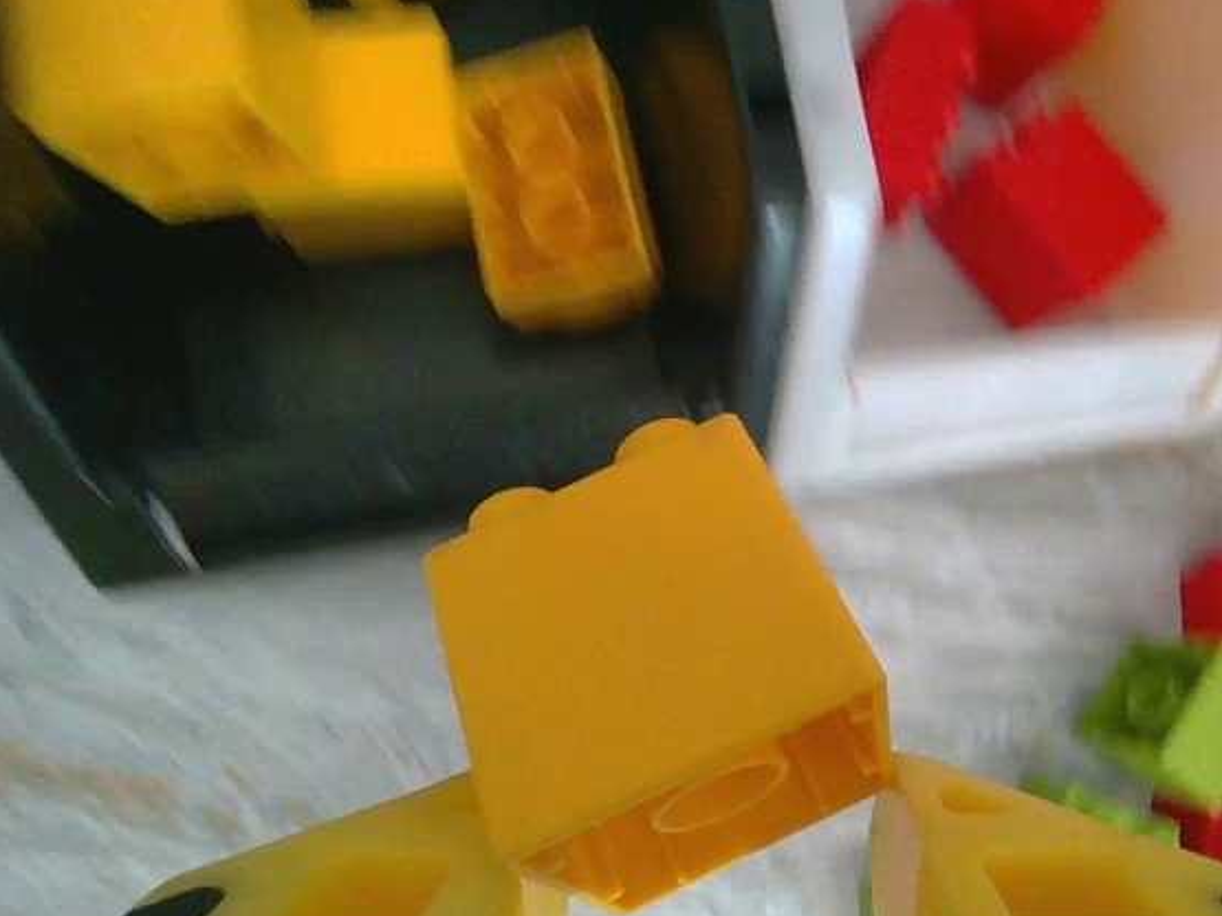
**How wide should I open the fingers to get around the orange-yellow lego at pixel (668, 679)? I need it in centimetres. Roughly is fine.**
3 centimetres

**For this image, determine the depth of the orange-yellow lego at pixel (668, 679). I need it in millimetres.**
67 millimetres

